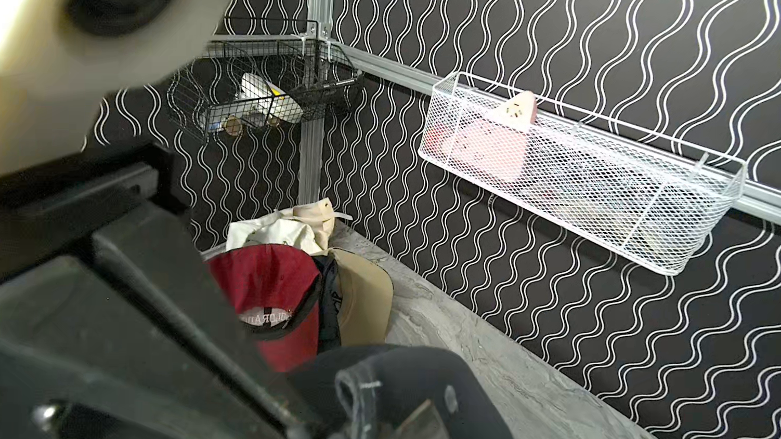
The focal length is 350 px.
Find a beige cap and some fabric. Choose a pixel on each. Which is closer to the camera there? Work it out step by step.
Beige cap: pixel (365, 282), depth ≈ 67.5 cm
Fabric: pixel (299, 226), depth ≈ 75.1 cm
Comparison: 67.5 < 75.1
Closer to the camera: beige cap
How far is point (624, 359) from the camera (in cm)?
61.6
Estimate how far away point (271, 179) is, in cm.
91.8
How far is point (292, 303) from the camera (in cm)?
60.3
